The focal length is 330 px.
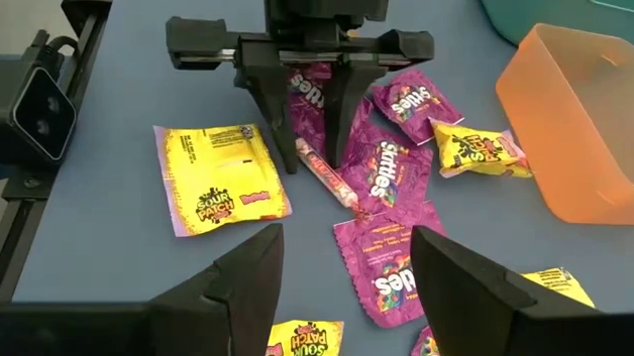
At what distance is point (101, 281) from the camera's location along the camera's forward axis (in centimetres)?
18.0

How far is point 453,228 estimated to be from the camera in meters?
0.249

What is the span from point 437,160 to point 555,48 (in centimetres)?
18.4

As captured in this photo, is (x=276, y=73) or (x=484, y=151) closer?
(x=276, y=73)

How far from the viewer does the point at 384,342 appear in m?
0.196

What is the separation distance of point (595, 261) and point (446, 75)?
21.5 cm

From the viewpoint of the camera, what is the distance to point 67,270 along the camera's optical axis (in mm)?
179

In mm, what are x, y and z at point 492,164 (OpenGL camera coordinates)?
(140, 11, -259)

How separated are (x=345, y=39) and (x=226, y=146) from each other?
0.112m

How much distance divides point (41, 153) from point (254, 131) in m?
0.130

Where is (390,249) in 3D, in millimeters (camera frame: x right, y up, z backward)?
(50, -49, -225)

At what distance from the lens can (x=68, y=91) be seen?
238 millimetres

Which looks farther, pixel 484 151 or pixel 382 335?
pixel 484 151

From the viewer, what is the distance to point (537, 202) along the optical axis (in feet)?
0.924

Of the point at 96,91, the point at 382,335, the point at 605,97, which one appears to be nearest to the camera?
the point at 382,335

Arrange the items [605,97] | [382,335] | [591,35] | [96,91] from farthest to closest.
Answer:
[605,97]
[591,35]
[96,91]
[382,335]

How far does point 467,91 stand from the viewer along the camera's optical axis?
1.112 feet

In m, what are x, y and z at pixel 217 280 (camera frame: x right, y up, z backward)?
(-0.020, -0.021, -0.066)

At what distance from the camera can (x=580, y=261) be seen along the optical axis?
26.0cm

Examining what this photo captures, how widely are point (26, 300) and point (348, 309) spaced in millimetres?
174

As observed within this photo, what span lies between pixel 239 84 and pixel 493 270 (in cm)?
19.5

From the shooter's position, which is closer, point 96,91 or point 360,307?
point 360,307

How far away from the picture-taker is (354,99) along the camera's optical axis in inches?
9.07
